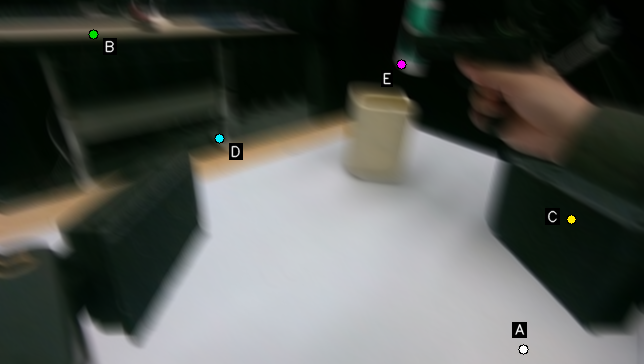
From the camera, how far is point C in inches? 2.9 inches.
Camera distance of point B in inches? 38.5 inches.
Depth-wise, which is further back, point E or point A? Point E.
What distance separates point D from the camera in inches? 80.6 inches.
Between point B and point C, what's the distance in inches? 49.4 inches.
